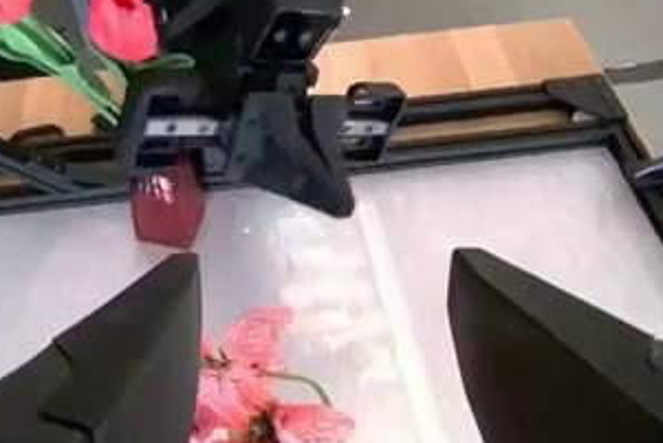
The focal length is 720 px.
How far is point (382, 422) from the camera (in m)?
0.514
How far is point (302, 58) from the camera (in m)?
0.447
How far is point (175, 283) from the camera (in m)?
0.093
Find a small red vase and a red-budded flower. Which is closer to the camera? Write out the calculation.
Small red vase: at (168, 195), depth ≈ 57.8 cm
Red-budded flower: at (124, 20), depth ≈ 41.6 cm
Depths: 41.6 < 57.8
Closer to the camera: red-budded flower
